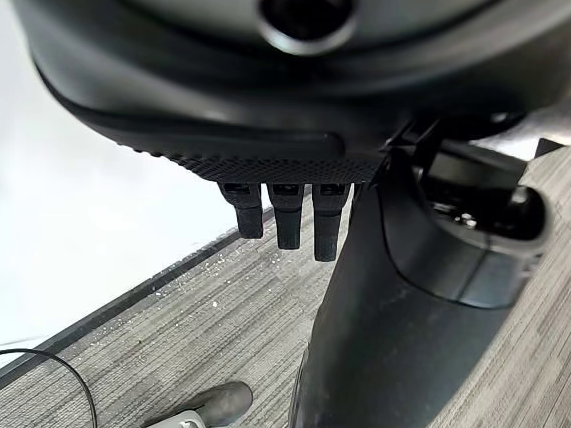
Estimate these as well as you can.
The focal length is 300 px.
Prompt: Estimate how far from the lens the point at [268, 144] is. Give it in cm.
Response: roughly 5.8 cm

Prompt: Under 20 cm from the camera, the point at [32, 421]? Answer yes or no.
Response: no

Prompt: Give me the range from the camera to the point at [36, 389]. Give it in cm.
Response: roughly 50.1 cm

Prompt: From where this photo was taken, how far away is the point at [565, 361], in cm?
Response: roughly 76.6 cm

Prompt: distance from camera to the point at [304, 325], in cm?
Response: roughly 62.3 cm

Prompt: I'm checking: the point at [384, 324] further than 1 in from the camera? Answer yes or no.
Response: yes

